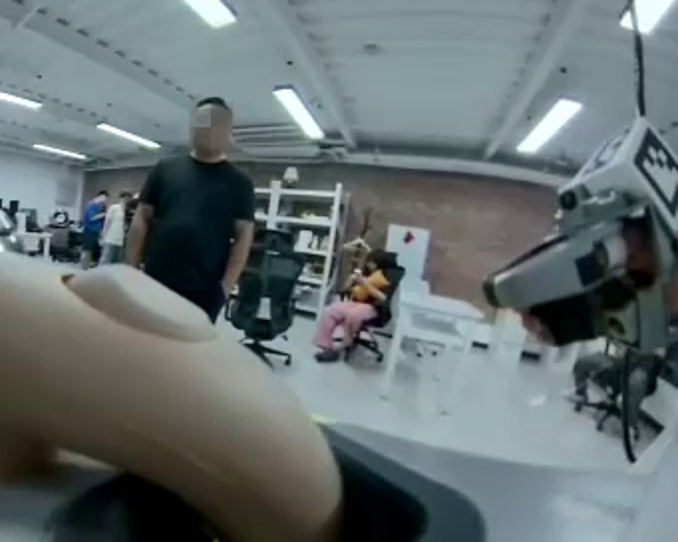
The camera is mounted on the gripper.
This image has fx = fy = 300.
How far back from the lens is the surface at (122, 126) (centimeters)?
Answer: 367.9 cm
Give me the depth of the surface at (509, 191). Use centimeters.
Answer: 424.4 cm
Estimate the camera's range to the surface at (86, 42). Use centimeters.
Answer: 178.3 cm
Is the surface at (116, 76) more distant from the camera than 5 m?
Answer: no
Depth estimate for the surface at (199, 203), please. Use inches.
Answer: 46.1 in
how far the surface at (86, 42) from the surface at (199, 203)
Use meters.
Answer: 2.644 m
